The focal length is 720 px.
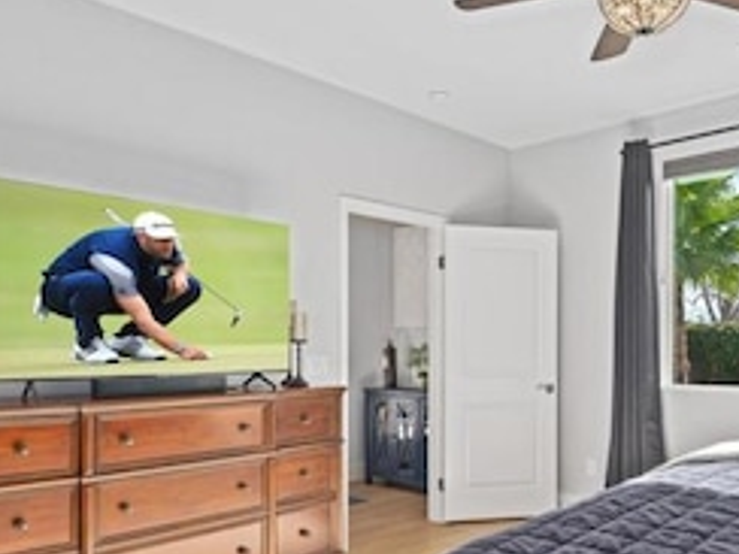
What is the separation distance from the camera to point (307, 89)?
13.8 ft

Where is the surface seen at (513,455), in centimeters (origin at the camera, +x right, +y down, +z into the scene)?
(103, 124, 477)

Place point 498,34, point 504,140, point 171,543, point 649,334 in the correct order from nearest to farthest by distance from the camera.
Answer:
point 171,543, point 498,34, point 649,334, point 504,140

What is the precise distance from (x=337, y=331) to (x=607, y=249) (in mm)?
1911

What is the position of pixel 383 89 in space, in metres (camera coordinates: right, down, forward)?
(0.13, -1.08, 4.38)

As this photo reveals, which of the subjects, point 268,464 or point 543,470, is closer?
point 268,464

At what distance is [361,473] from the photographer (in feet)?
20.5

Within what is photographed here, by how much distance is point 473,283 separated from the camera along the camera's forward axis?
15.9 ft

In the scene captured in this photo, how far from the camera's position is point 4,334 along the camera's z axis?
2.88 meters

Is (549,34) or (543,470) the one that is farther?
(543,470)

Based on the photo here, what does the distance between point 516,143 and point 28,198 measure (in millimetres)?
3389

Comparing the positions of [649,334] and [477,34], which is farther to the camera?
[649,334]

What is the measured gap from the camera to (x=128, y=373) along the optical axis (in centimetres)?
315

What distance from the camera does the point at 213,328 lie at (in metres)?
3.43

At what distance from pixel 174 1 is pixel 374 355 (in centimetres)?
374

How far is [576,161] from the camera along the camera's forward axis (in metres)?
4.97

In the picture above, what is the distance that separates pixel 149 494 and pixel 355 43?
2321 mm

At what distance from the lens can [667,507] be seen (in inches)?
68.2

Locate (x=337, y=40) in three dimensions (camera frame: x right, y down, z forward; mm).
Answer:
(-107, -1144, 3726)

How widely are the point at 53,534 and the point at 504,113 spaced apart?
3.45 meters

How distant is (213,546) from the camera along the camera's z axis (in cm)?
309

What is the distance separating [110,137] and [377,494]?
11.1 feet

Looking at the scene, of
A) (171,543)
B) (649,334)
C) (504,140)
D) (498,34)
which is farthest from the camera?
(504,140)
